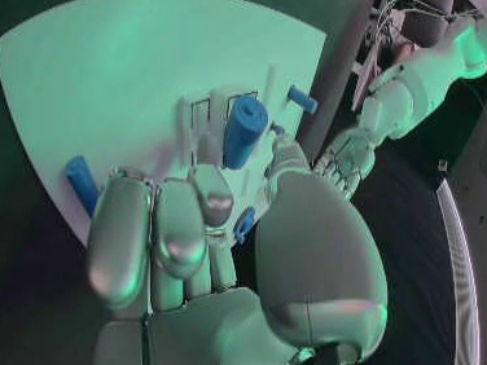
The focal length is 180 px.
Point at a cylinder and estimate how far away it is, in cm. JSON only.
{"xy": [248, 118], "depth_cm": 14.5}
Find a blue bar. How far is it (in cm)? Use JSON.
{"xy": [84, 193], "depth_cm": 8.4}
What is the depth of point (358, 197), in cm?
117.7
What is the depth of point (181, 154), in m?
0.16
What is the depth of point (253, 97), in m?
0.16
